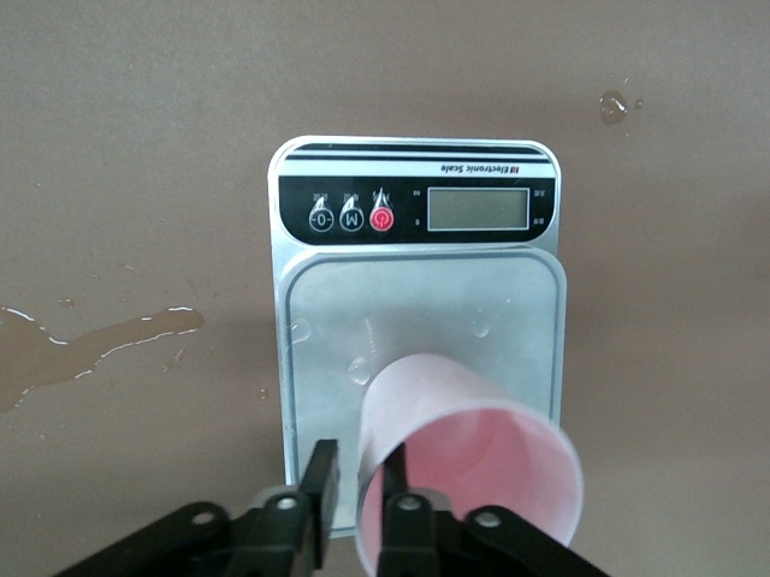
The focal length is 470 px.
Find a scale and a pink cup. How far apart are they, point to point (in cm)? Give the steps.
Scale: pixel (415, 243), depth ≈ 22.8 cm
Pink cup: pixel (479, 447), depth ≈ 23.1 cm
Gap across the image ≈ 10.6 cm
Depth gap = 23.1 - 22.8 = 0.3 cm
Total distance = √(gap across the image² + depth gap²) = √(10.6² + 0.3²) = 10.6 cm
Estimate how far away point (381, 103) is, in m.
0.23
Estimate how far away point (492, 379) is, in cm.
23.9
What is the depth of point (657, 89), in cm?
25.7
